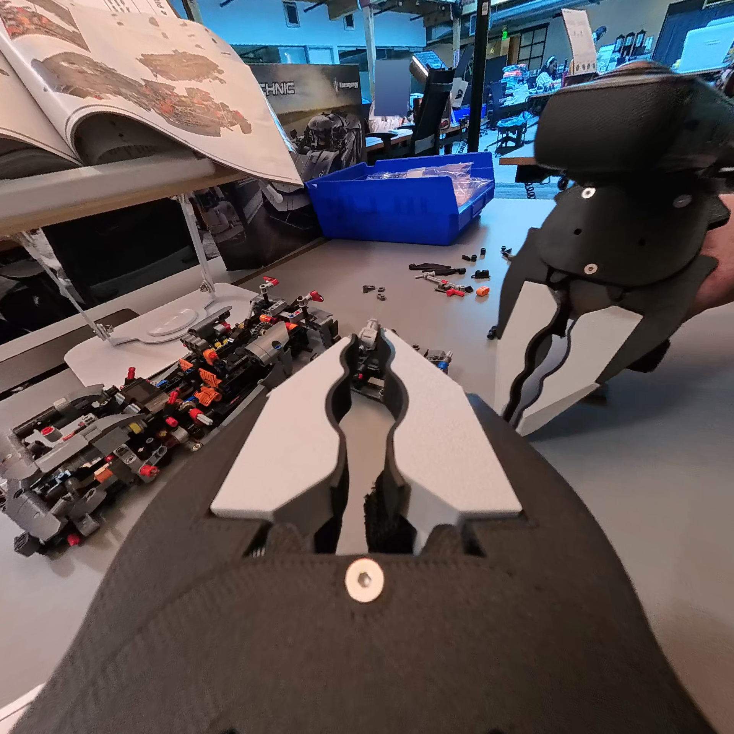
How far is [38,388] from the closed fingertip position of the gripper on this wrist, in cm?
40.9

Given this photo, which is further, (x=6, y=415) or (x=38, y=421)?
(x=6, y=415)

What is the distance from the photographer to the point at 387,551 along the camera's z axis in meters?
0.168

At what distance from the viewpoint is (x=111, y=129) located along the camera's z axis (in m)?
0.272

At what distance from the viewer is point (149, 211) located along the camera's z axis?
1061mm

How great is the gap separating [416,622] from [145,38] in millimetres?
555

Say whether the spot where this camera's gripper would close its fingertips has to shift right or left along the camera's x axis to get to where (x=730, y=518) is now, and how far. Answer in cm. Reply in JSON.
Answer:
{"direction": "right", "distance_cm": 19.1}

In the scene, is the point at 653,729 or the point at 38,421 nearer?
the point at 653,729

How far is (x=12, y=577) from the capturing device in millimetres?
186

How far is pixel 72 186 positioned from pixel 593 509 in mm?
448

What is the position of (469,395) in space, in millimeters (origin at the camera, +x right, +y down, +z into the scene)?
(31, 9, 95)

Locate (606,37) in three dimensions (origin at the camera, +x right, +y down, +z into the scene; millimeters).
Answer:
(3629, -4982, 4658)

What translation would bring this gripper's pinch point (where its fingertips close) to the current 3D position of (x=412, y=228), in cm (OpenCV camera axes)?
(7.6, -21.8, 36.8)

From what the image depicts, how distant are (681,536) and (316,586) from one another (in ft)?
0.685

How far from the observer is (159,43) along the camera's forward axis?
34.5 cm

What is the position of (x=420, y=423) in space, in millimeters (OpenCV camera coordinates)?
(15, 15, 84)

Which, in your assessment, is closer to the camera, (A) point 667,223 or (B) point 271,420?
(B) point 271,420

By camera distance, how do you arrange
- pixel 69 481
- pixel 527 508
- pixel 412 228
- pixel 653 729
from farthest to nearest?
pixel 412 228 → pixel 69 481 → pixel 527 508 → pixel 653 729

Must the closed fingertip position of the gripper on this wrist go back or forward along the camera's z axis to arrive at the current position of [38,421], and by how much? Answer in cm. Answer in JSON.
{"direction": "forward", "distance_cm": 6.1}

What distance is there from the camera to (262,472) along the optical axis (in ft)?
0.233

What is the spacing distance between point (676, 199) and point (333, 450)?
0.646 feet

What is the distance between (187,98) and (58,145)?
0.149m

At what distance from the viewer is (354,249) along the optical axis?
0.557 m

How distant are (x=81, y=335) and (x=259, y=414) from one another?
19.78 inches

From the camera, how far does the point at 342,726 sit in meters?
0.036

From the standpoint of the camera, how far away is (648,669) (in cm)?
4.3

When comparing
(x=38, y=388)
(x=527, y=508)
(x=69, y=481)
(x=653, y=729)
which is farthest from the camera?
(x=38, y=388)
